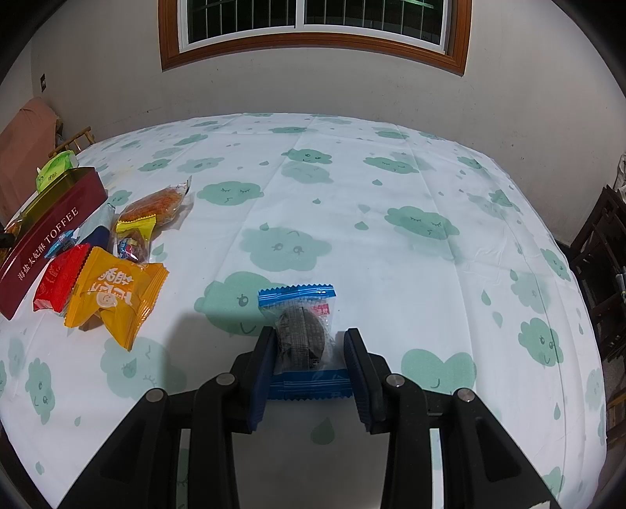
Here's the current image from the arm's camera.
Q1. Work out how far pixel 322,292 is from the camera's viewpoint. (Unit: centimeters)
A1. 13.2 cm

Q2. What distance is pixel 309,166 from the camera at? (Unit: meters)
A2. 0.262 m

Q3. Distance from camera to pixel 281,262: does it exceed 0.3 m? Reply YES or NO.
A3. NO

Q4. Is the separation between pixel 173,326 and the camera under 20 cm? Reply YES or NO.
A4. YES

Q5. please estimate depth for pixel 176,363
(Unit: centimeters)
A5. 11.5 cm

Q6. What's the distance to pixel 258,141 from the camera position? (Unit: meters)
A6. 0.321 m

